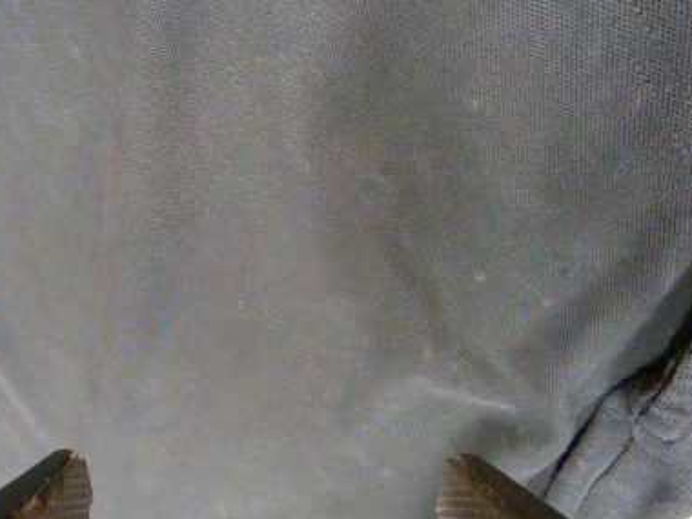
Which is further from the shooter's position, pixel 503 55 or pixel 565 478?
pixel 565 478

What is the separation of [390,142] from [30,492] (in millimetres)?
113

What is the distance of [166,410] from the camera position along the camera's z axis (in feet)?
0.76

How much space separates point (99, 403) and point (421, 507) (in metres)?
0.14

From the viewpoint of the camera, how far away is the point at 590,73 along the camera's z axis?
0.14 meters

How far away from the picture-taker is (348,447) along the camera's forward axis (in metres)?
0.22

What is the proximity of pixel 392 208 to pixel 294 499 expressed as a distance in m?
0.14

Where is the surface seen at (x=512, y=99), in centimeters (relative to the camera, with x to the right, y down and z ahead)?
(3.7, -3.6, 14.1)

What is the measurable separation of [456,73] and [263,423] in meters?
0.14

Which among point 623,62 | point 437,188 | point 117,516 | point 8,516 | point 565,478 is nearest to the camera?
point 8,516

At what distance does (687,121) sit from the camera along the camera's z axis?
0.14m

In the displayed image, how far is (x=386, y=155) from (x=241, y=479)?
0.16 metres

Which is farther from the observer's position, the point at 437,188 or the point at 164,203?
the point at 164,203

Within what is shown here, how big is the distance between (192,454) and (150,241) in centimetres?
10.5

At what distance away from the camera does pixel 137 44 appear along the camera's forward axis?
5.96 inches

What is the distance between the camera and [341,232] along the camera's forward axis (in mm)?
169

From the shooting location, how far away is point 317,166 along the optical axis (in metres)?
0.16

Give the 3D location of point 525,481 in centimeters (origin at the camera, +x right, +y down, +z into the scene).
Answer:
(5.9, 7.4, 20.5)

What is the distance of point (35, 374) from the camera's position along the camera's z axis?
240 mm

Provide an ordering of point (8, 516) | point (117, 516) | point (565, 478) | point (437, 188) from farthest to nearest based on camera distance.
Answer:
point (117, 516) → point (565, 478) → point (437, 188) → point (8, 516)

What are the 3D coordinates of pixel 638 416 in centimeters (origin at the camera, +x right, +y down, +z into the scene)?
(8.1, 4.4, 17.8)

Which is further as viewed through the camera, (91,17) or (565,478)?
(565,478)

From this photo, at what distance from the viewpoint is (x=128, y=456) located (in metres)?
0.26
